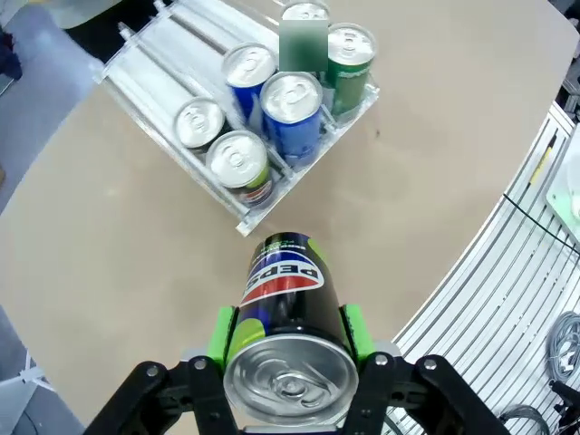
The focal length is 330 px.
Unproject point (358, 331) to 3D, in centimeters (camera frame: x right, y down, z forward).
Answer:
(2.7, 4.4, 12.3)

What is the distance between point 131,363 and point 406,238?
0.404 m

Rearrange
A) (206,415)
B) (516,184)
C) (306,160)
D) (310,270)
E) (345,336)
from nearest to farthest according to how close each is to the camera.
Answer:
(206,415)
(345,336)
(310,270)
(306,160)
(516,184)

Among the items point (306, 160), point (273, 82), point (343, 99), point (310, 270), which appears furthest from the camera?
point (306, 160)

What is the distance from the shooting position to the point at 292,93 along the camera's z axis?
0.876 ft

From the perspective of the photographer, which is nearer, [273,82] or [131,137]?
[273,82]

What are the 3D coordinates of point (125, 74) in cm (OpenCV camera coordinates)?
(-26.1, -22.8, 43.2)

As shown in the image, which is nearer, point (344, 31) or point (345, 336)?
point (345, 336)

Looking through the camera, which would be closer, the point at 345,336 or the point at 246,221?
the point at 345,336

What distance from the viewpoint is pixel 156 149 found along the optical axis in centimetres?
41.8

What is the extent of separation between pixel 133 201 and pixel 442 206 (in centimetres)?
41.1

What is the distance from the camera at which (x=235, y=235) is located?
0.398 meters

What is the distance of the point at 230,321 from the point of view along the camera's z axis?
131mm

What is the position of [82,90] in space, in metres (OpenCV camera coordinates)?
(-1.161, -0.717, 1.446)

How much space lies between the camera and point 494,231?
0.515 meters

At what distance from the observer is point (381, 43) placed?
421 mm

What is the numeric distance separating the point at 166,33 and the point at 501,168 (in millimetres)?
550

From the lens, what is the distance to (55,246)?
411mm

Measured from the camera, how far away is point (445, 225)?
0.387 meters

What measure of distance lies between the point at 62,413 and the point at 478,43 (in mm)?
2195

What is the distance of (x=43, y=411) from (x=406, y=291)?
2.021 metres

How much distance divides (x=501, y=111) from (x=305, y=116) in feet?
1.124

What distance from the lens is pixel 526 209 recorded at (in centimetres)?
51.5
